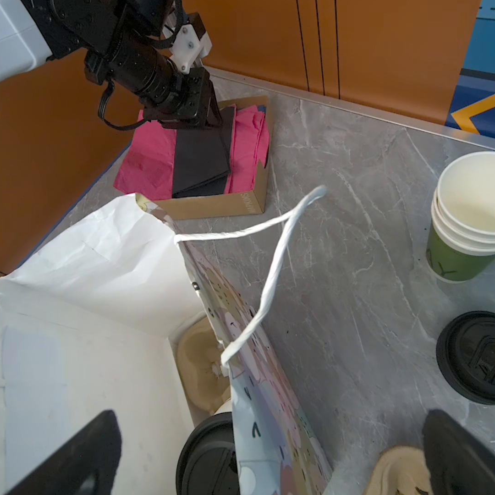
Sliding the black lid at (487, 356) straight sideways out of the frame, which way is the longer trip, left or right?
left
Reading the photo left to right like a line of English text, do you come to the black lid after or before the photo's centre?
after
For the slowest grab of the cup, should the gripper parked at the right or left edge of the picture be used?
left
